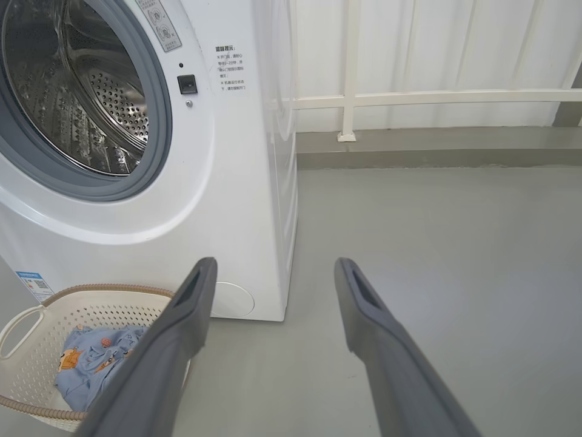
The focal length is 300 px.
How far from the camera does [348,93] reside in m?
1.054

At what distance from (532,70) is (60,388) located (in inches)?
59.84

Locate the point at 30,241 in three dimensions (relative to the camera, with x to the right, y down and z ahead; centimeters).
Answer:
(-47.6, 4.2, 49.9)

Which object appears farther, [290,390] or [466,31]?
[466,31]

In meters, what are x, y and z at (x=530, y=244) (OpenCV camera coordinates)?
(0.577, 0.062, 0.758)

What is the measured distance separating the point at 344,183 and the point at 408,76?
0.429 m

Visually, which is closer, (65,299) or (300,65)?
(65,299)

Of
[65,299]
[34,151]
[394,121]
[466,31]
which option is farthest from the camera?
[394,121]

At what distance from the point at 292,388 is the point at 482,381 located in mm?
304

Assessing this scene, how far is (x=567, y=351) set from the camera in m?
0.527

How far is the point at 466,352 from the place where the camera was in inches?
21.13

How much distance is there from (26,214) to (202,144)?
354 millimetres

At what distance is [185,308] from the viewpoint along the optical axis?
74 mm

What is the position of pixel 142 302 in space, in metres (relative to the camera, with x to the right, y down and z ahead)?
(-0.267, 0.152, 0.517)

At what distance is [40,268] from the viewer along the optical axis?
0.543 m

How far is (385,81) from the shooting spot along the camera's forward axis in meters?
1.083

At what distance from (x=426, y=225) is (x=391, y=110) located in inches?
22.46

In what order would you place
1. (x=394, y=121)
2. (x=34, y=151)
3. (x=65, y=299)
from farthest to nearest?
1. (x=394, y=121)
2. (x=65, y=299)
3. (x=34, y=151)

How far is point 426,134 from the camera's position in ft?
3.909

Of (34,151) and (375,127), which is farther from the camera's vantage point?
(375,127)

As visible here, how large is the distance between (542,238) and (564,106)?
69.6cm

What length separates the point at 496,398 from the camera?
471 mm

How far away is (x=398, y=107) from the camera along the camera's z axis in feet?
3.925
